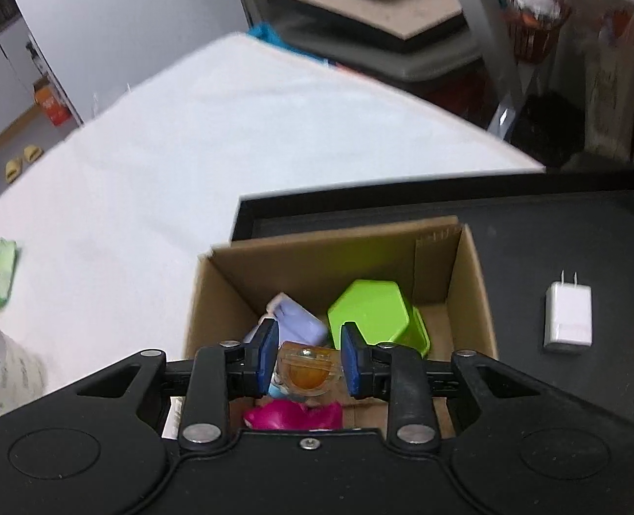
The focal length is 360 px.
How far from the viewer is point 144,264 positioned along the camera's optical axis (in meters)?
0.325

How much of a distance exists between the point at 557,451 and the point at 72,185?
1.884 ft

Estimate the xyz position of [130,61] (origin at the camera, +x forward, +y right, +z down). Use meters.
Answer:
(1.189, -0.764, -0.792)

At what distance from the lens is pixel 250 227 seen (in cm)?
31.5

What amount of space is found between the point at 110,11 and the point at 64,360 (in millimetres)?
1398

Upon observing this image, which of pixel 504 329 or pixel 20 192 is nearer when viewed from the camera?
pixel 504 329

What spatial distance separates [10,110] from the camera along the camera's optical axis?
1664mm

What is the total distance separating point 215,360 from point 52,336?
1.078 feet

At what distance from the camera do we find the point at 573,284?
23.7cm

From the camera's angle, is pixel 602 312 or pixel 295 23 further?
pixel 295 23

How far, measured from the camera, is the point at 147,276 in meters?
0.316

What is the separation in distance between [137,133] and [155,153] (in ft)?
0.283

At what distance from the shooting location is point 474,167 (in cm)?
31.4

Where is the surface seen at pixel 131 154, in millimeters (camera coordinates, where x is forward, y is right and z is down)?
(440, -255, -140)

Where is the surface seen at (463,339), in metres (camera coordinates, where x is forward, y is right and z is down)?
(0.200, 0.086, 0.049)

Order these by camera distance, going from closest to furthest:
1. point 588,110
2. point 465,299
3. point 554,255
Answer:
1. point 465,299
2. point 554,255
3. point 588,110

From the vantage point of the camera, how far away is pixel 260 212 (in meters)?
0.314

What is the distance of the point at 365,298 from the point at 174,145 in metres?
0.349

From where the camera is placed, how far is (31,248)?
382mm

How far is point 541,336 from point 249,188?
0.294m

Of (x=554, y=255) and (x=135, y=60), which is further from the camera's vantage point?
(x=135, y=60)

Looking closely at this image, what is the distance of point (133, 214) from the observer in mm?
369

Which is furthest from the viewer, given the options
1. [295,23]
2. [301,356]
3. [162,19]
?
[162,19]
